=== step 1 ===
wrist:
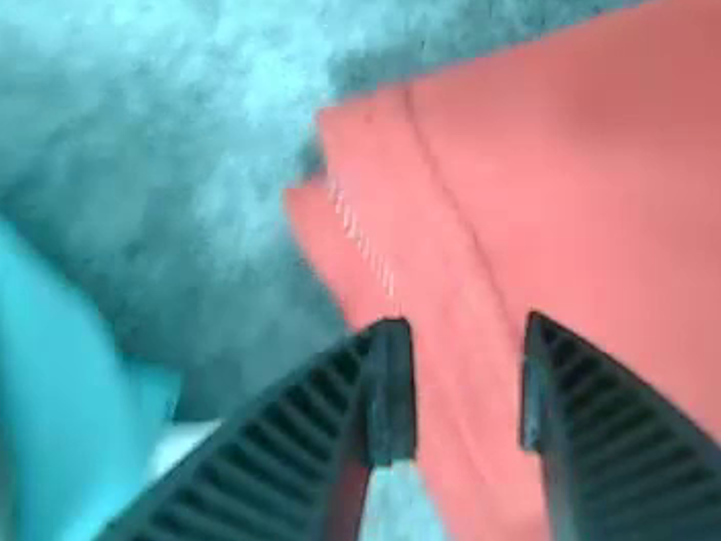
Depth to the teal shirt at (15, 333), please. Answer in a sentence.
The estimated depth of the teal shirt at (15, 333) from the camera is 16.6 cm.
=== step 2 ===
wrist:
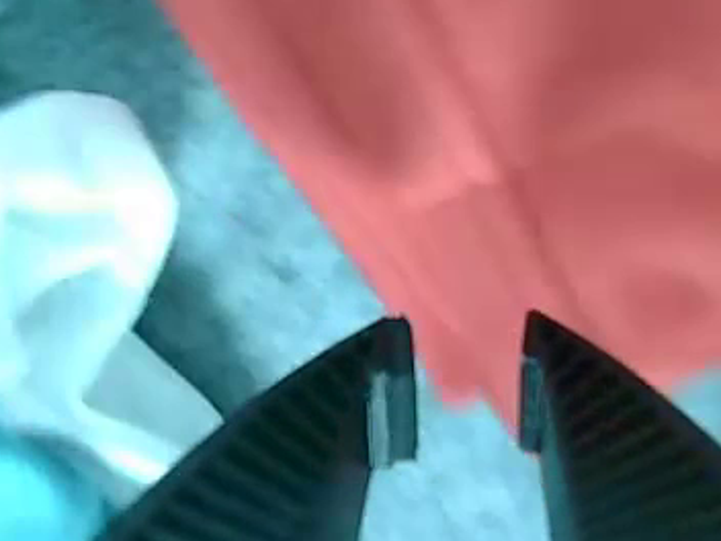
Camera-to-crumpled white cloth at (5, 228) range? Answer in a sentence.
The distance from the camera to the crumpled white cloth at (5, 228) is 12.0 cm.
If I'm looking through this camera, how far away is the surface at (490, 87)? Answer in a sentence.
From where the picture was taken, the surface at (490, 87) is about 14.3 cm away.
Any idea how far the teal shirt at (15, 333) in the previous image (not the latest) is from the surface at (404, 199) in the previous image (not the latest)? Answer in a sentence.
The teal shirt at (15, 333) in the previous image (not the latest) and the surface at (404, 199) in the previous image (not the latest) sit about 7.3 cm from each other.
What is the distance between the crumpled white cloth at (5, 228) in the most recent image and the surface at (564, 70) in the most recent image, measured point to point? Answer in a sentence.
Between the crumpled white cloth at (5, 228) in the most recent image and the surface at (564, 70) in the most recent image, the distance is 8.2 cm.
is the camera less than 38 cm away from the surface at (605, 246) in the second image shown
yes
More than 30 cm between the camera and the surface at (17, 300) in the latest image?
no
